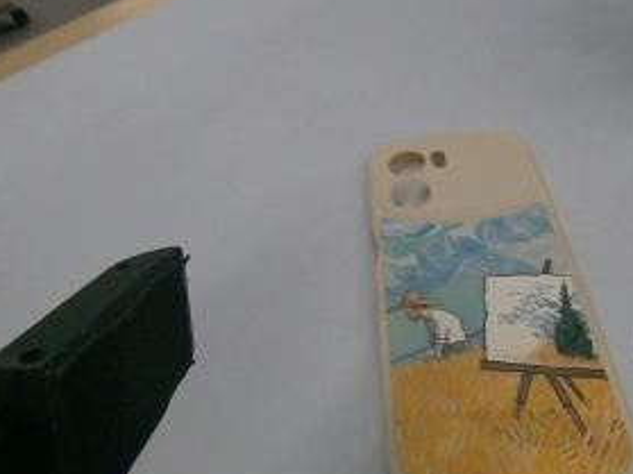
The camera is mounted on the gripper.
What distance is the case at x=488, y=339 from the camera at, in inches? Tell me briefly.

Estimated at 6.8 inches.

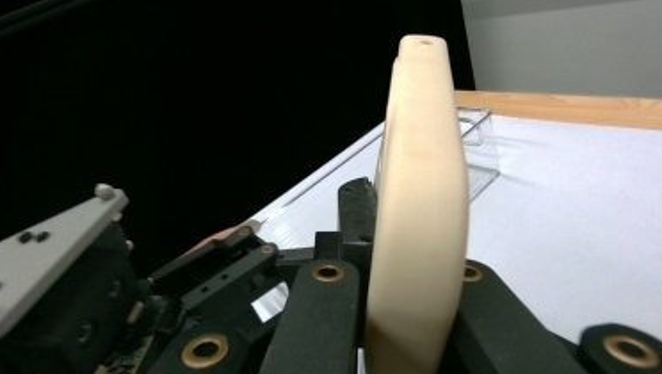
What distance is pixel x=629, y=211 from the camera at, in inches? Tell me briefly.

Estimated at 12.0 inches.

